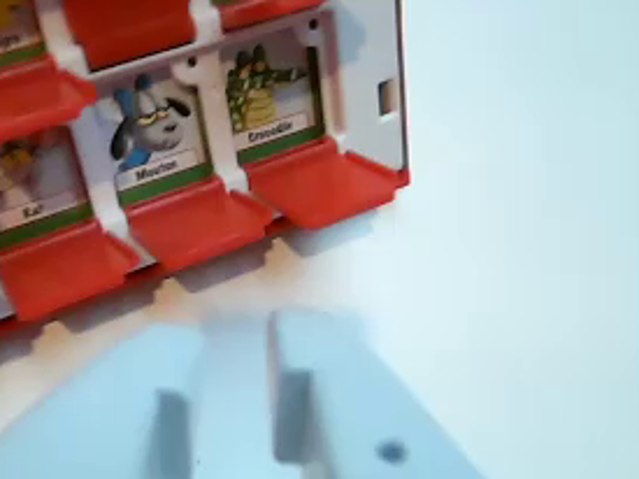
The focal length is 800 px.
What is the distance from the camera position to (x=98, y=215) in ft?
0.585

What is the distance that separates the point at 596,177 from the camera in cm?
24.6

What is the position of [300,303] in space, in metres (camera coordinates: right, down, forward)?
(-0.005, 0.017, 0.209)

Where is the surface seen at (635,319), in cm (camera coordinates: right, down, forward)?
(8.3, 2.2, 23.4)

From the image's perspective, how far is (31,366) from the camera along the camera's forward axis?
0.603 ft

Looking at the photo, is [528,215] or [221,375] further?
[528,215]

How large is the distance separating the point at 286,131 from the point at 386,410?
12.6cm

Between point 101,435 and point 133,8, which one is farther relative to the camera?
point 133,8

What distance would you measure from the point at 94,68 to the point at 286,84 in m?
0.052

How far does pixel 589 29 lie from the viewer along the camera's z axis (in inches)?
10.42

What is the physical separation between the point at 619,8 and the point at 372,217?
111 mm

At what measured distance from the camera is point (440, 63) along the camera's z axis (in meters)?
0.246

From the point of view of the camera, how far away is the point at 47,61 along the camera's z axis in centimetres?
15.7

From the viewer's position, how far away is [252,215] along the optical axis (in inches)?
7.04

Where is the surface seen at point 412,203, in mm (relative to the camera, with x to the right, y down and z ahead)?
(25, -10, 228)

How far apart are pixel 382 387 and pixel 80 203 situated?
0.113 m

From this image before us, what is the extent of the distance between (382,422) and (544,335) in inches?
5.88

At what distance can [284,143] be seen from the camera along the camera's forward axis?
205 millimetres

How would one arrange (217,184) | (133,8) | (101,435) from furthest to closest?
(217,184), (133,8), (101,435)

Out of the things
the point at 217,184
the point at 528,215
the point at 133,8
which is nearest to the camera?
the point at 133,8

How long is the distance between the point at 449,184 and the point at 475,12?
0.059 metres

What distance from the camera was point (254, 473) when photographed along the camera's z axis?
0.626ft

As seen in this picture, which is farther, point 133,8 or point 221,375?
point 221,375
